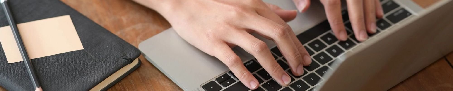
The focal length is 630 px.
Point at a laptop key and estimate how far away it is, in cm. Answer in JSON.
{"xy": [398, 15], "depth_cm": 68.1}
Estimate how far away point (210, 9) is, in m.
0.64
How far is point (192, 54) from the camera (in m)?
0.62
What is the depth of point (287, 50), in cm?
60.3
